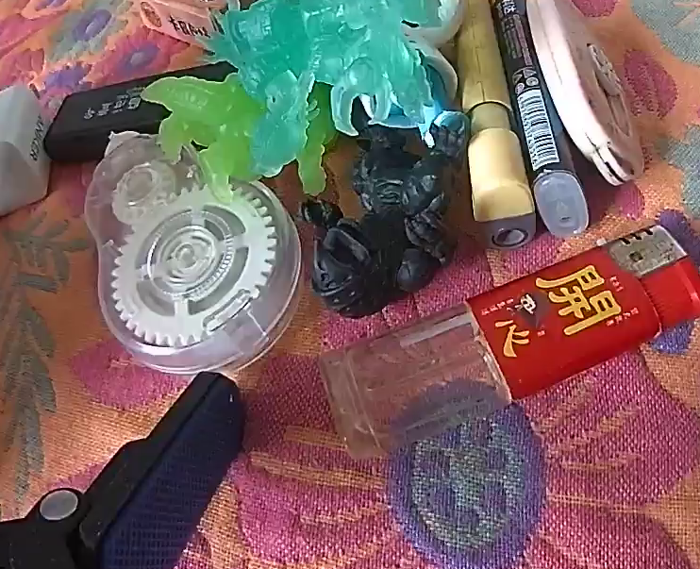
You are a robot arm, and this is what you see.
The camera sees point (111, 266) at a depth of 0.129 metres.
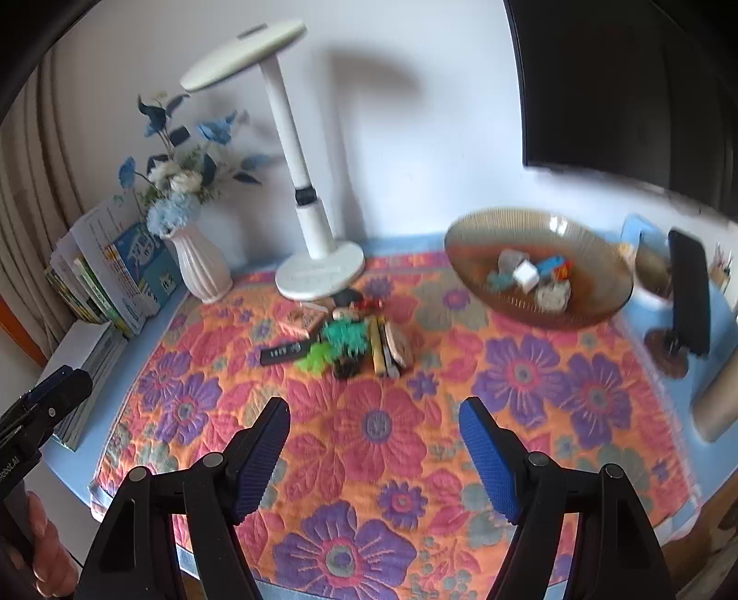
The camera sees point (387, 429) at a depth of 0.254 metres.
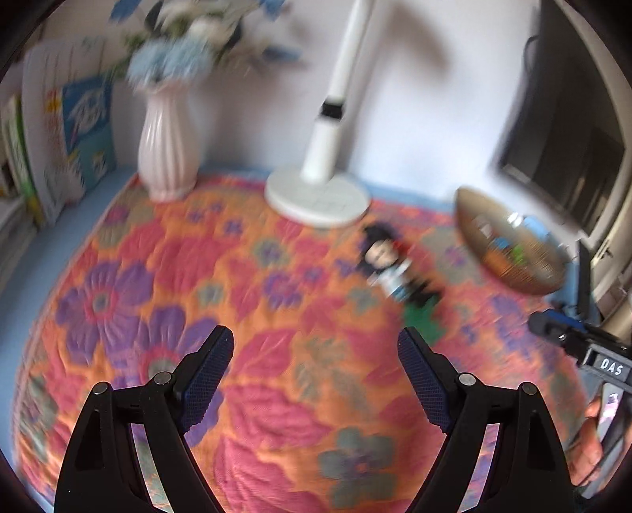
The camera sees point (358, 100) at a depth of 0.350 metres.
